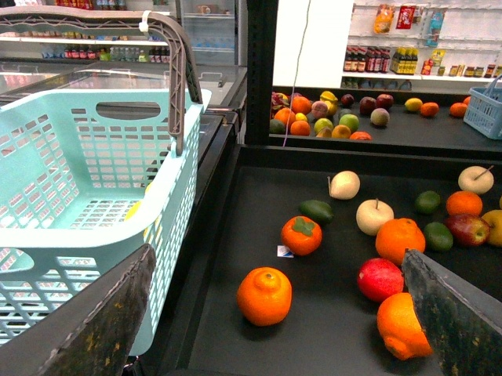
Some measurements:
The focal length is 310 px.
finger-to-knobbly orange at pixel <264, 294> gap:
16.3 inches
